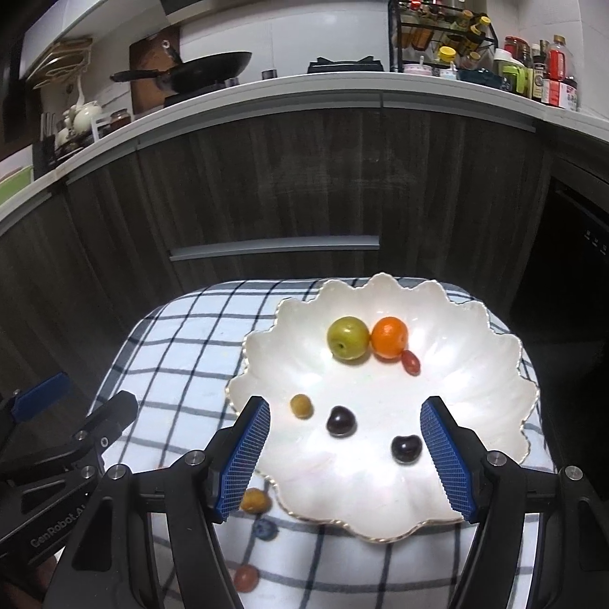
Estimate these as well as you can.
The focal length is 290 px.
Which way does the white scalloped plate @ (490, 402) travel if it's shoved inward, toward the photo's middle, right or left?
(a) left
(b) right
a
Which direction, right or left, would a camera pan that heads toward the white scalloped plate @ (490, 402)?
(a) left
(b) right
b
